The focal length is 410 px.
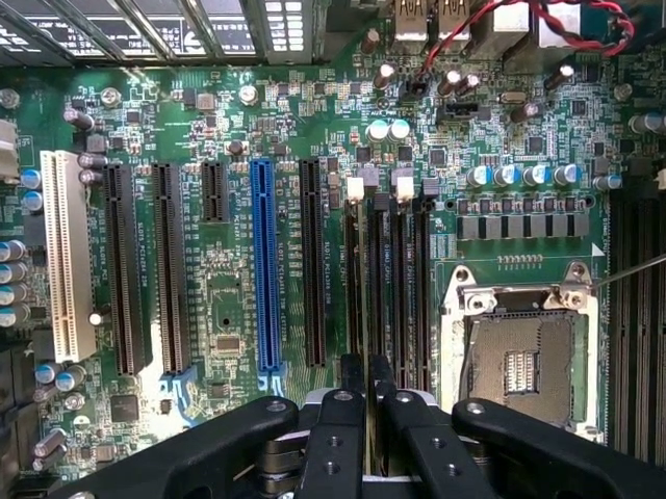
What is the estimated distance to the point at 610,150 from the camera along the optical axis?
0.622 feet

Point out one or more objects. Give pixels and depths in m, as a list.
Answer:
- open processor socket (520, 363): 0.192 m
- ram (363, 304): 0.175 m
- motherboard (228, 301): 0.184 m

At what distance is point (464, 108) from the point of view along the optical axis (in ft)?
0.580

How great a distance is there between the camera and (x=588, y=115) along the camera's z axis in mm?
189

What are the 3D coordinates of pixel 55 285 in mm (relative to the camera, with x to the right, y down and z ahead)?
(-112, 13, 164)

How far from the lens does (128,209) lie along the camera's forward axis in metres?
0.174

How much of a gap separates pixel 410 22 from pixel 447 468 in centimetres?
16.2

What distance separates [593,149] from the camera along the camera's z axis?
0.621ft

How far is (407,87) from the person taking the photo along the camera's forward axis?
17.1 centimetres

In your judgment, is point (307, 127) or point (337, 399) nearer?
point (337, 399)

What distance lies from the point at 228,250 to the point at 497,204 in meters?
0.124

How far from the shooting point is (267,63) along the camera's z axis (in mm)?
178

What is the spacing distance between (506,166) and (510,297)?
60 millimetres

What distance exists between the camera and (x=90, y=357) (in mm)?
181

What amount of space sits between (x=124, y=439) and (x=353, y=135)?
0.172 meters

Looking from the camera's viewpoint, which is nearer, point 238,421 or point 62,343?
point 238,421

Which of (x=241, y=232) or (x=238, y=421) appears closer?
(x=238, y=421)

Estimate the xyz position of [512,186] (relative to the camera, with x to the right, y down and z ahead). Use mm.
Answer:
(83, -31, 188)
